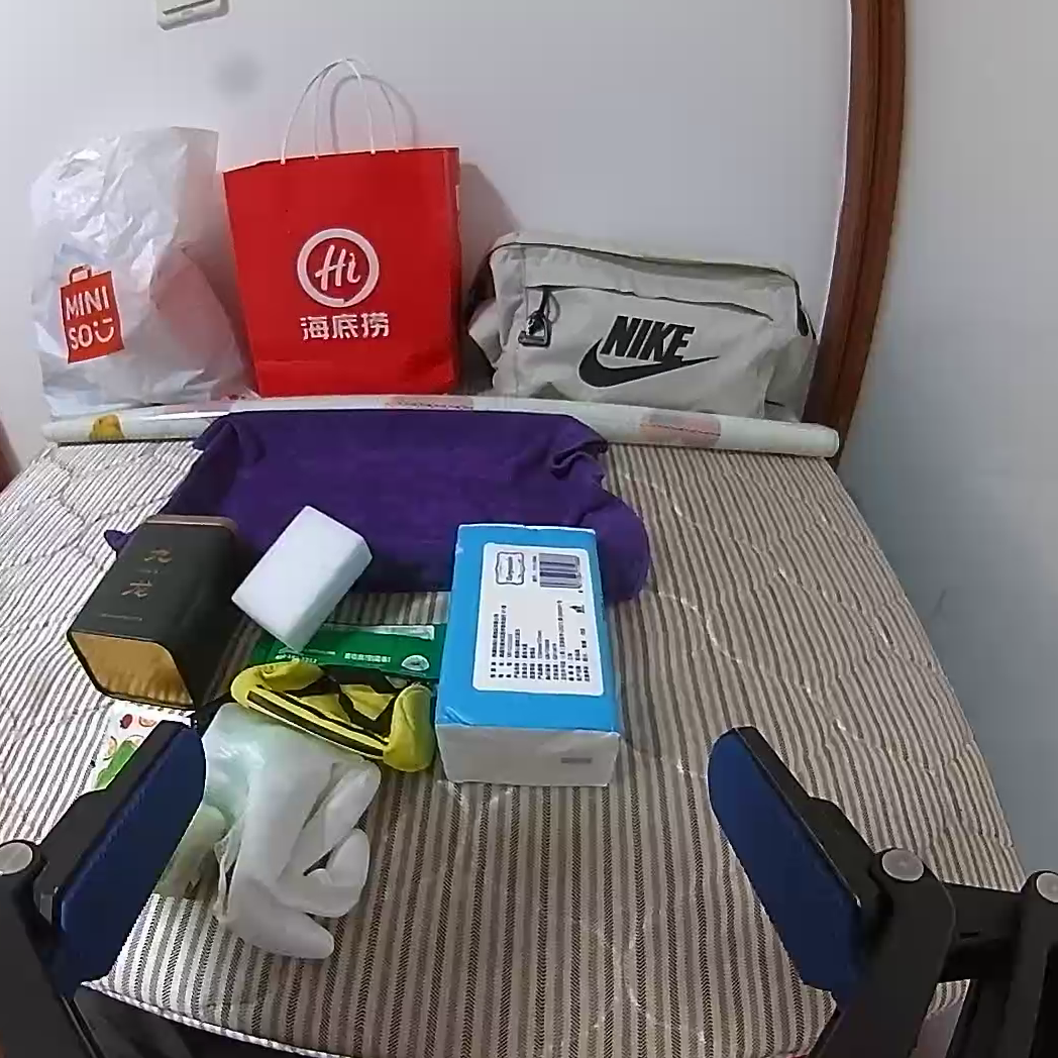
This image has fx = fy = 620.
Turned a quarter turn counterclockwise, would the grey pouch seen at 647,332 sit above the white sponge seen at 303,590 in the picture?
(a) no (b) yes
b

Of left or right, which half of the picture contains the white sponge seen at 303,590?
(a) left (b) right
a

To stretch a string straight from the camera to one object, which needs the longer string, the blue tissue pack seen at 532,644 or the grey pouch seen at 647,332?
(a) the grey pouch (b) the blue tissue pack
a

Splitting the photo down the middle, which half would be wrong to throw away if the part of the red paper bag seen at 343,270 is needed, right or left?
(a) left (b) right
a

